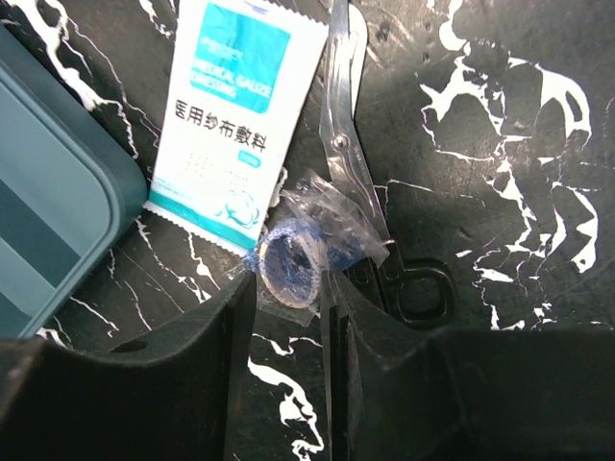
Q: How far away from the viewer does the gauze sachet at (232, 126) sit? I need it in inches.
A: 6.3 inches
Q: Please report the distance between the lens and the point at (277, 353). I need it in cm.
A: 20.2 centimetres
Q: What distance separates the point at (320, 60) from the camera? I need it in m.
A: 0.141 metres
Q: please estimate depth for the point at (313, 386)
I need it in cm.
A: 20.5 centimetres
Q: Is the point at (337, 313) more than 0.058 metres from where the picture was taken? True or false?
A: true
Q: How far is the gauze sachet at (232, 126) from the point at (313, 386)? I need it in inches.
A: 5.5 inches
